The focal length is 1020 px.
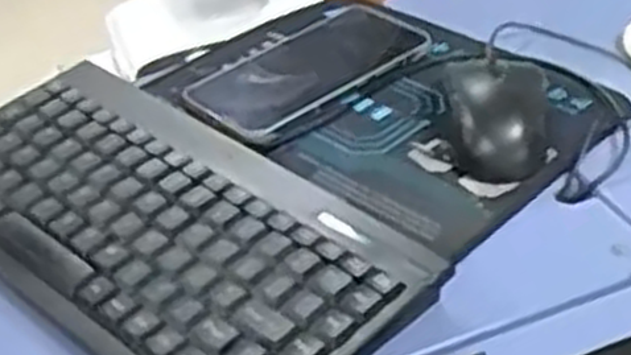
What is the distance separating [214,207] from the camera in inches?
20.42

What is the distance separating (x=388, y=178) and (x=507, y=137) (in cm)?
7.1

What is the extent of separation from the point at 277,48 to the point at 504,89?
165mm

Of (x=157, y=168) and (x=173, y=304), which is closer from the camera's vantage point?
(x=173, y=304)

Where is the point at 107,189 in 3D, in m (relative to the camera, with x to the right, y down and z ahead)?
(-0.110, 0.006, 0.537)

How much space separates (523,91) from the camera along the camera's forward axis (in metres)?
0.599

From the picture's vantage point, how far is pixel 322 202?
0.524 meters

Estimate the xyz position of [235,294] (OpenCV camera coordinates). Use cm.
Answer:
(-3.7, 5.4, 47.2)

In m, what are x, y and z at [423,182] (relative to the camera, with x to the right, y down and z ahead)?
(0.061, 0.003, 0.578)

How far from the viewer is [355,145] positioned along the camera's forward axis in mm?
610

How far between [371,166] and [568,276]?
13.4 centimetres

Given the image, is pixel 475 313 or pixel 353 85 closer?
pixel 475 313

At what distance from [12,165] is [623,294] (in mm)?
330

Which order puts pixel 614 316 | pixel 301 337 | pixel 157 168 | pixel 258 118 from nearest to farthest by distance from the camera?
pixel 301 337, pixel 614 316, pixel 157 168, pixel 258 118

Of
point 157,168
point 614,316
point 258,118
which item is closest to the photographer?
point 614,316

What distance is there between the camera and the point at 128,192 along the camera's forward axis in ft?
1.756

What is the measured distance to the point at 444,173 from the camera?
22.97 inches

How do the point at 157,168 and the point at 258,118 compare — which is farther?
the point at 258,118

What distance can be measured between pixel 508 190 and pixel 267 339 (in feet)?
0.602

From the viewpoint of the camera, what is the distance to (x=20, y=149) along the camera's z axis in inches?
22.40

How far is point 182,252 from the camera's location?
19.58 inches

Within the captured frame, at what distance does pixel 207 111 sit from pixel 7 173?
12.7 cm

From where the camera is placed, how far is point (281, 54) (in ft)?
2.226
